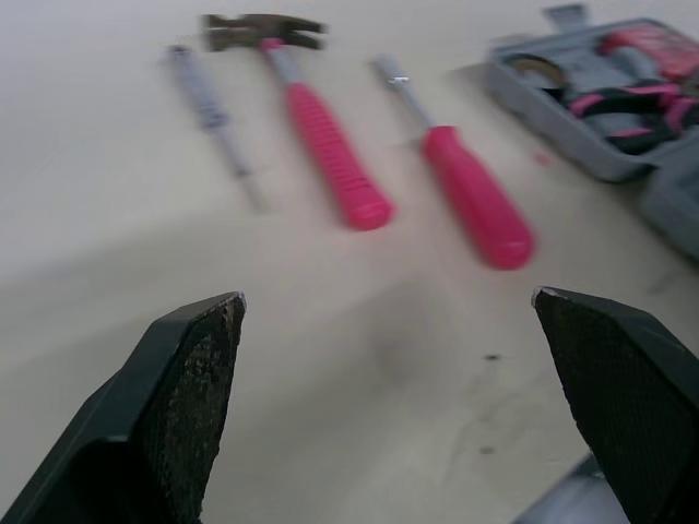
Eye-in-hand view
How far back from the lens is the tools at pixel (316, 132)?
19.9 centimetres.
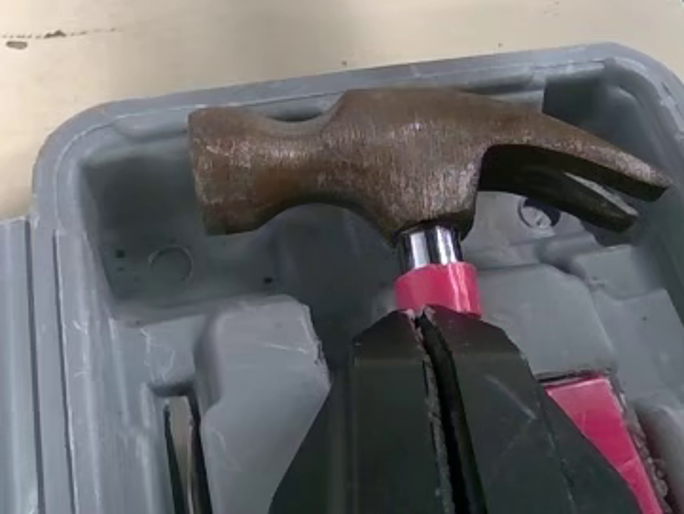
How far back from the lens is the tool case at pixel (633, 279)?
13.3 centimetres.
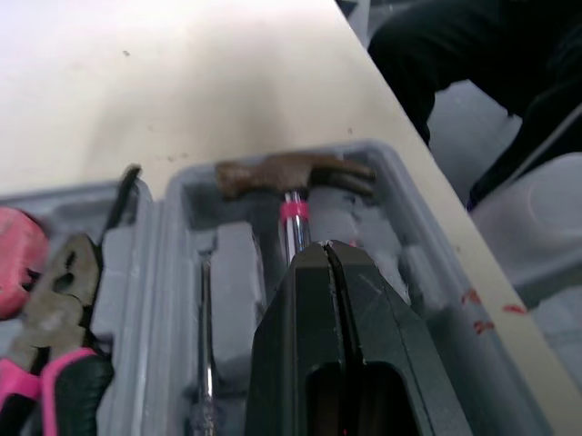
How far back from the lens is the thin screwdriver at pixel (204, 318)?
13.9 centimetres.
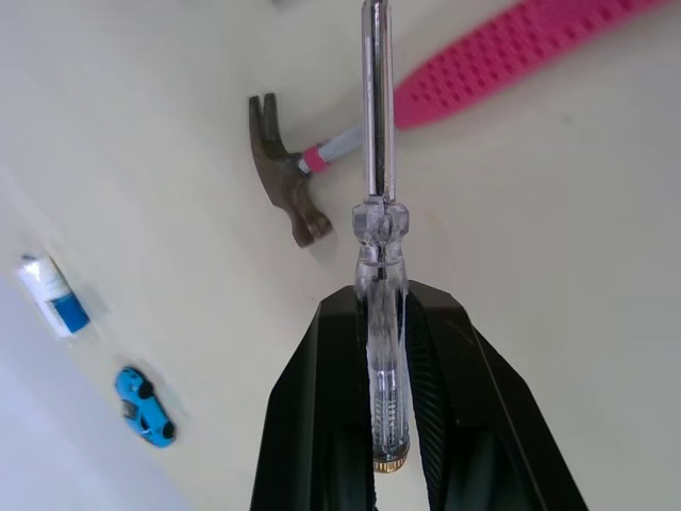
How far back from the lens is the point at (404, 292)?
9.4 centimetres.
